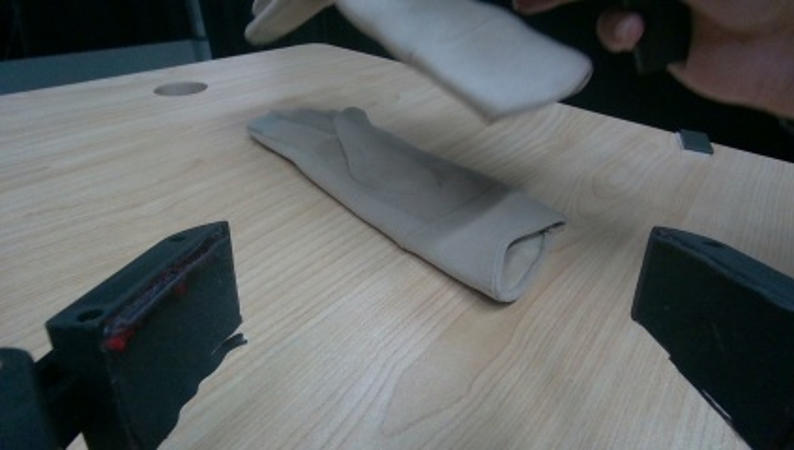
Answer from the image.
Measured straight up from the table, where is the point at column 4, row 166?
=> 0.00 m
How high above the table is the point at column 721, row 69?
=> 0.09 m
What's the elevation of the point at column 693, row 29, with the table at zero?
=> 0.11 m
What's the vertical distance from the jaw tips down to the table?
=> 0.06 m
